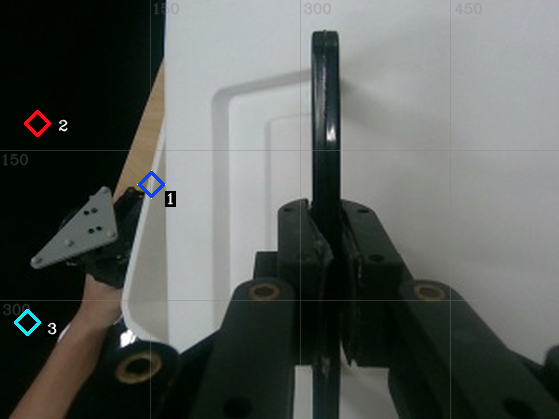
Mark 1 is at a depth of 12.1 inches.
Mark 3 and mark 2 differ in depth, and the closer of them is mark 2.
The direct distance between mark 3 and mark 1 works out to 41.1 inches.
